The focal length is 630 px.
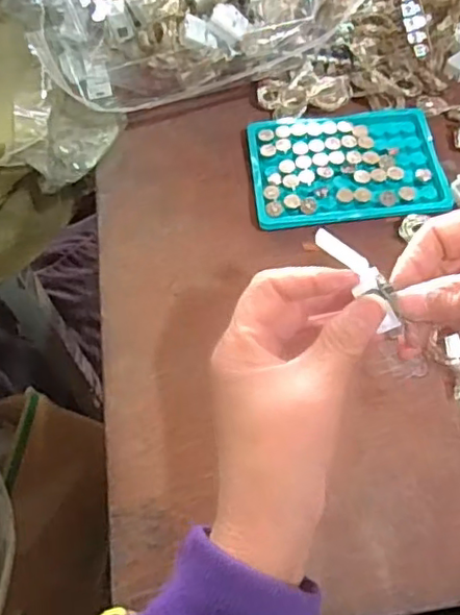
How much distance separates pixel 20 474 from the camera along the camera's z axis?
606 mm

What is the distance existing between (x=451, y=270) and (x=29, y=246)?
0.395 meters

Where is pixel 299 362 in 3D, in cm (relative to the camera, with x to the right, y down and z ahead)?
(3.0, 2.3, 27.9)

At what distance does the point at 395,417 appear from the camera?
14.15 inches

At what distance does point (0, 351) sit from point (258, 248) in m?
0.549

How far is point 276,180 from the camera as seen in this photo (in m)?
0.436

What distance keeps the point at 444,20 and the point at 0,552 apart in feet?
1.737

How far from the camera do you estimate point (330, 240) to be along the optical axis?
0.290 meters

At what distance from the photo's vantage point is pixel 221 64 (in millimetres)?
490

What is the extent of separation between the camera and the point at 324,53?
0.487 m

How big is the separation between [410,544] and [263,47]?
0.359 metres

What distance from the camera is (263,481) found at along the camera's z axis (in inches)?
10.44

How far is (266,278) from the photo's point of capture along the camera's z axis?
29.0 cm

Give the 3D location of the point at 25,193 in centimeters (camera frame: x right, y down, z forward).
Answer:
(-16.9, -9.5, 52.2)

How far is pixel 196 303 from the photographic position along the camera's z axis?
40.8 cm

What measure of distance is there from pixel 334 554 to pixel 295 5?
0.384 meters

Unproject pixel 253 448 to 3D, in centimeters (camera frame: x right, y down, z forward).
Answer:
(1.0, 5.8, 26.8)

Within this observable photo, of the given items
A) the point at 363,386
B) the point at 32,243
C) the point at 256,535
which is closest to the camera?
the point at 256,535

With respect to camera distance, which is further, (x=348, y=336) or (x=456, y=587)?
(x=456, y=587)

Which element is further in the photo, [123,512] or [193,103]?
[193,103]

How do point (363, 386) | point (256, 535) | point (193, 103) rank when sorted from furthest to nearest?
1. point (193, 103)
2. point (363, 386)
3. point (256, 535)

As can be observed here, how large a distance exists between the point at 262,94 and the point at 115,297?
199mm
